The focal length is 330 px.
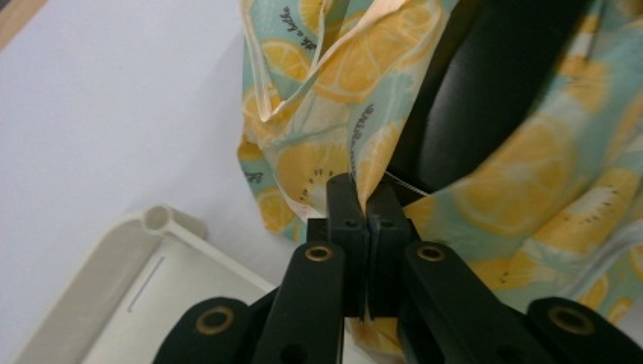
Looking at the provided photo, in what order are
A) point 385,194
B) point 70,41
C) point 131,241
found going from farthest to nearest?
point 70,41 > point 131,241 > point 385,194

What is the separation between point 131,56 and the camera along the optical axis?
0.823ft

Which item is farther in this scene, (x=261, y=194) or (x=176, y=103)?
(x=176, y=103)

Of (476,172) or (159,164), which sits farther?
(159,164)

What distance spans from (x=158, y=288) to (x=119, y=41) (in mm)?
197

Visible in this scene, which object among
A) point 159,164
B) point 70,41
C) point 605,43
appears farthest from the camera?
point 70,41

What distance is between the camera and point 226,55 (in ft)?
0.775

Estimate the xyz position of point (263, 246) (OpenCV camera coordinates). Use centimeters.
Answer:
(-3.4, 3.7, 18.9)

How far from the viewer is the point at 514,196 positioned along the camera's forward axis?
0.355 ft

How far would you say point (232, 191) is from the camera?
0.665 ft

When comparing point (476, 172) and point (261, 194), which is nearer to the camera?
point (476, 172)

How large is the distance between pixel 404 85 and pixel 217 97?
16.5 cm

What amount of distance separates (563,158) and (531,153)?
13 mm

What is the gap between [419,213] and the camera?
113mm

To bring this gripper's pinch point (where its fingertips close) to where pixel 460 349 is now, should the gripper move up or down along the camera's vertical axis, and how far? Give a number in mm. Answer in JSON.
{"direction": "down", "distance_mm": 18}

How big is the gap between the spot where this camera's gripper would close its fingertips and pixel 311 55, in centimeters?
6.4

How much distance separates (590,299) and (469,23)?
0.371ft

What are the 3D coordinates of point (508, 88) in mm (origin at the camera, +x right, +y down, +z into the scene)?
(71, -35, 124)

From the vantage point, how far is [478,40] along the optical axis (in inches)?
5.24

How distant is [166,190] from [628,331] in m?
0.253

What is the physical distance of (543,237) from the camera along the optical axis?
0.375 feet

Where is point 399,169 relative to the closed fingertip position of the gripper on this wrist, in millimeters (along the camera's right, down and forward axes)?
(19, -12, 7)

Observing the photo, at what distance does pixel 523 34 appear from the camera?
0.132 meters

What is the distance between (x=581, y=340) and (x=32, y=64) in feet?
1.215

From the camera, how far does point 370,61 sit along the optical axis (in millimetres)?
108

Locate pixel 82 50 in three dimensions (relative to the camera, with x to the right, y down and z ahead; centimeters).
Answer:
(-19.2, -10.6, 26.2)

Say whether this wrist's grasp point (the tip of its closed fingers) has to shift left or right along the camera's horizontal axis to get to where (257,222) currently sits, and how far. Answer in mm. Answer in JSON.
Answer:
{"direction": "left", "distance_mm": 48}
